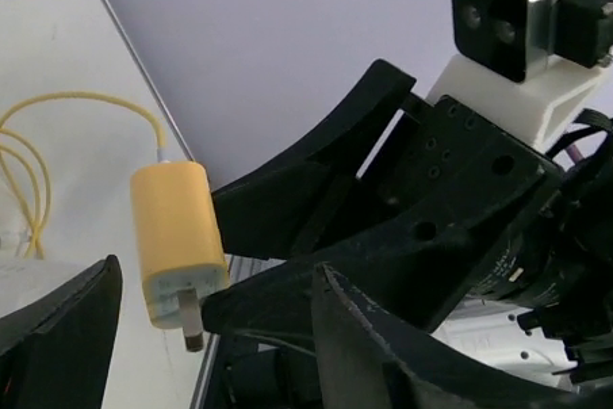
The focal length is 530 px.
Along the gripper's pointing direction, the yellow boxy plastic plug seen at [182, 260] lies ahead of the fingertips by 0.01 meters.
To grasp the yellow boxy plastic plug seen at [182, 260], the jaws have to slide left.
